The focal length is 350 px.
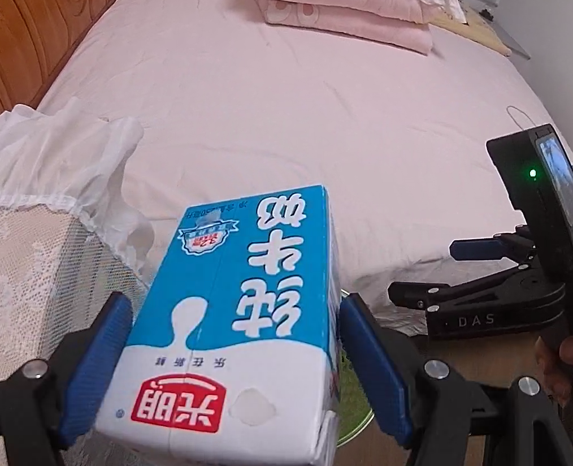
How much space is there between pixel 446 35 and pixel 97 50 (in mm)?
1486

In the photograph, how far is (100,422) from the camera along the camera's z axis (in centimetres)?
7.8

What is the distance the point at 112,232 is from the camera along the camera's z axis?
0.823 ft

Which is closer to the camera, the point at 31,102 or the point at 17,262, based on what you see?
the point at 17,262

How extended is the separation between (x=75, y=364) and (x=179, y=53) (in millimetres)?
959

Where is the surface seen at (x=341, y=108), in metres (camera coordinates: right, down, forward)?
(0.143, -0.303, 0.819)

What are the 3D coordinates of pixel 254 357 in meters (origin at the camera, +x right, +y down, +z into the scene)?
(-0.007, 0.032, 0.086)

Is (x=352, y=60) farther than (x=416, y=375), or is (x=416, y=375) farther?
(x=352, y=60)

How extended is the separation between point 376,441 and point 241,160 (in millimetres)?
910

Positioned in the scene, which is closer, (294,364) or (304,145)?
(294,364)

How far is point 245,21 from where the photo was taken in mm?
1002

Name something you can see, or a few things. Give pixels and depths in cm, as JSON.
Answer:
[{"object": "blue milk carton", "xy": [235, 328], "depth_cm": 9.3}]

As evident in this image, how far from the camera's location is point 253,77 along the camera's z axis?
0.828 m

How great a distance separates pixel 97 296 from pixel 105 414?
174 mm

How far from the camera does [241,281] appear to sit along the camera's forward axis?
4.19 inches

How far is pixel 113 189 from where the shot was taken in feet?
0.804

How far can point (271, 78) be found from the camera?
2.747ft

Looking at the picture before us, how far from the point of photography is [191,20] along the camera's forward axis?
957 mm
